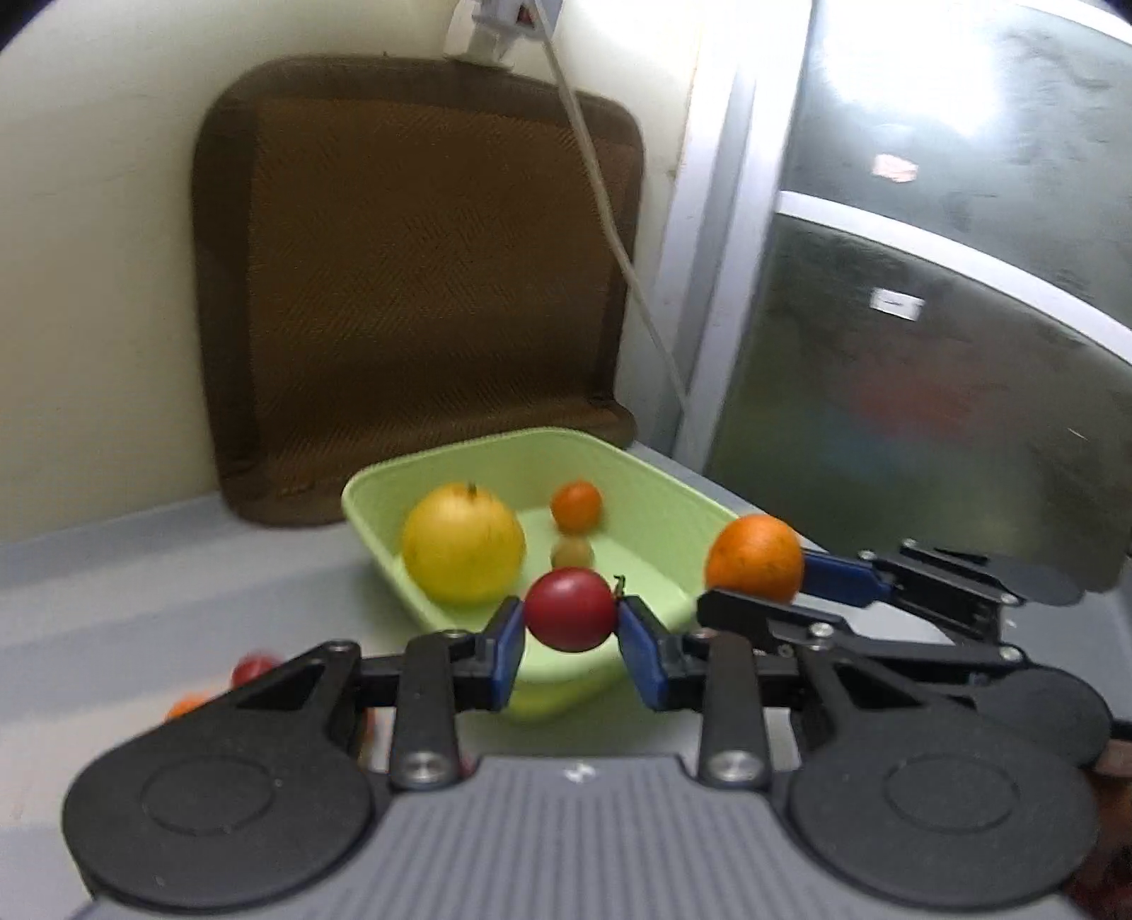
[request] Which object is smaller, the yellow fruit @ 461,541 or the orange @ 575,506, in terms of real physical size?
[reply] The orange.
[request] Thinking about the orange @ 575,506, would the red fruit @ 567,608 need to go farther away from the camera or closer to the camera to end up in the same spot?
[reply] Farther.
[request] Hey, can you tell me if the red fruit @ 567,608 is wider than 2 inches?
[reply] No.
[request] Taking the yellow fruit @ 461,541 as the fixed target, in which direction, right or left, must the green plastic tub @ 654,538 travel within the frame?
[reply] Left.
